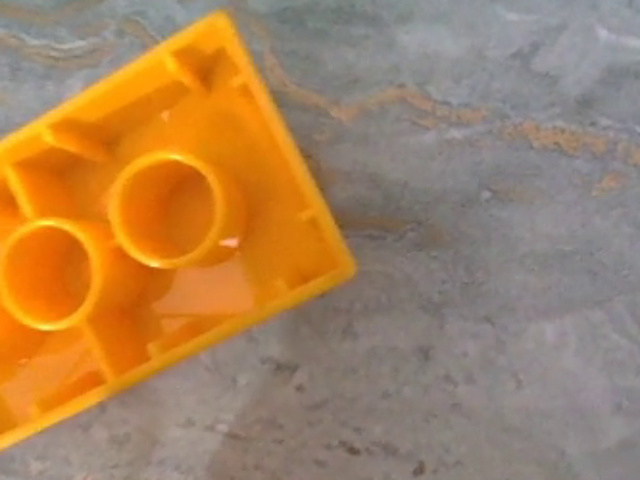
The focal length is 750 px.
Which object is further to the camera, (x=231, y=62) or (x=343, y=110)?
(x=343, y=110)

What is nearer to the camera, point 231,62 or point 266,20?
point 231,62

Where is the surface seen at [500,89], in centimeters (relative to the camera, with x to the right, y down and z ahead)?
(2.3, -1.9, 10.0)

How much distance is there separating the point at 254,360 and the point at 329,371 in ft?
0.034

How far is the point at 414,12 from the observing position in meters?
0.101

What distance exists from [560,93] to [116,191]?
57 millimetres

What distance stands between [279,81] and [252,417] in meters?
0.046

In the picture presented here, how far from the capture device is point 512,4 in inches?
3.95

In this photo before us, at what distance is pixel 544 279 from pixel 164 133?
0.051 m

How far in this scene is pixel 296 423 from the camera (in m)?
0.102

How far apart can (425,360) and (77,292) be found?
1.80 inches

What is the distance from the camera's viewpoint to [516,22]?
0.100 metres

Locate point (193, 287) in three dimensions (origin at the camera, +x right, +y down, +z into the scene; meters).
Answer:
(-0.016, 0.006, 0.091)

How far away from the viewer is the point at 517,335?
0.099 meters

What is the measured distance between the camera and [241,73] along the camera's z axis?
0.080 m

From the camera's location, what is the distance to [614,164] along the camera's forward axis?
3.89 inches

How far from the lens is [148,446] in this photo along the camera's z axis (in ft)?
0.340

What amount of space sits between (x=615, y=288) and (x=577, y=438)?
0.020 meters

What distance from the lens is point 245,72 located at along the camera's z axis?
8.0 cm

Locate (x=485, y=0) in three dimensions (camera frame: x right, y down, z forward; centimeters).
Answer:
(2.1, -3.0, 10.1)
